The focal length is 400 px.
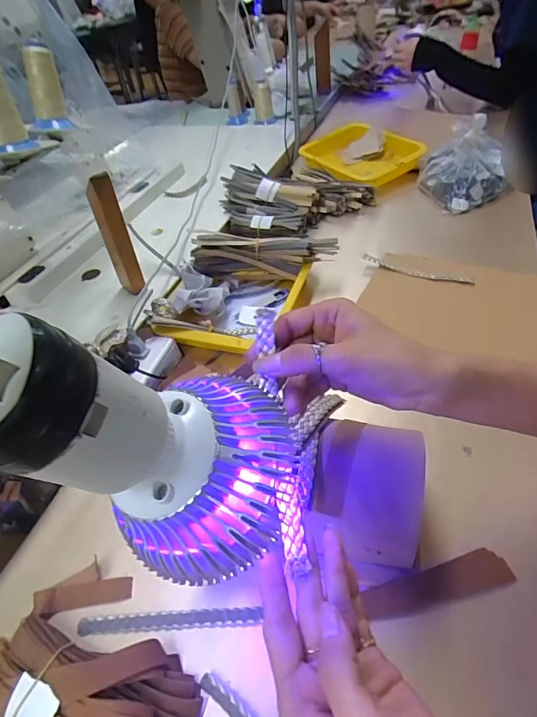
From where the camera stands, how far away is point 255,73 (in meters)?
1.460

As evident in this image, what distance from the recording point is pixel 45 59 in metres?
0.571

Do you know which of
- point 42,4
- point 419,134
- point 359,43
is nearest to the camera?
point 42,4

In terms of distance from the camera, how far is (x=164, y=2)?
4.757 ft

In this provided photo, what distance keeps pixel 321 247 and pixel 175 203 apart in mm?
428

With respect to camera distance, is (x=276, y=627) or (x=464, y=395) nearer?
(x=276, y=627)

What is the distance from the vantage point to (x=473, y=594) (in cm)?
35.1

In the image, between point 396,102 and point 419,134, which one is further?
point 396,102

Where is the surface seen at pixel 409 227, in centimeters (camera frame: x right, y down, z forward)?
(26.9, -24.9, 77.4)

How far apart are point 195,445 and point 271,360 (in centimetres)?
13.7

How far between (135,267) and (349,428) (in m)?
0.441

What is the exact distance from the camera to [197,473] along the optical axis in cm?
14.4

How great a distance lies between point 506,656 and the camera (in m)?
0.326

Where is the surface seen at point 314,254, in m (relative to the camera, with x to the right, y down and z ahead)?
(0.073, -0.164, 0.637)

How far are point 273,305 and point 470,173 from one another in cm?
48.4

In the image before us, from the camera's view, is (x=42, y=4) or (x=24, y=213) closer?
(x=42, y=4)

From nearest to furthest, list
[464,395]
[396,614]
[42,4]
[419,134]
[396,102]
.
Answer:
[464,395] → [396,614] → [42,4] → [419,134] → [396,102]

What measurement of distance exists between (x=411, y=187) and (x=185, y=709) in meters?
0.911

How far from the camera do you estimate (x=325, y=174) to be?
891 mm

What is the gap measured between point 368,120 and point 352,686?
60.25 inches

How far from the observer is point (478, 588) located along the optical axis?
1.155ft

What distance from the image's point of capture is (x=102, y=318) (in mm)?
630

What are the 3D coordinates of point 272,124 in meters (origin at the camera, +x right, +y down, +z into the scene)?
(0.011, -0.709, 1.226)
